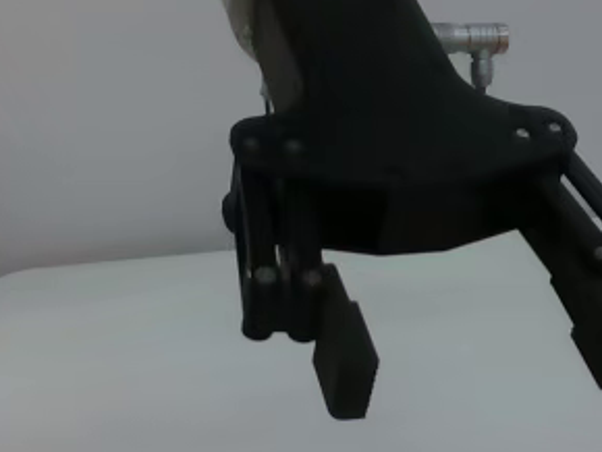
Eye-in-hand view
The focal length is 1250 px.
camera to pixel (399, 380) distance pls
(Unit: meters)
Around 0.659 meters
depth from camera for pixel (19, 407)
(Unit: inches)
Around 25.7 inches
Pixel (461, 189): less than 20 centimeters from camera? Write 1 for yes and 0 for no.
0
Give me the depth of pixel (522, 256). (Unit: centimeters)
Around 81.7 centimeters
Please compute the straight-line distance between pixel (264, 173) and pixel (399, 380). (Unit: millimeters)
Around 368 millimeters
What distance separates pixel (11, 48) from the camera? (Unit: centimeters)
Around 81.2 centimeters
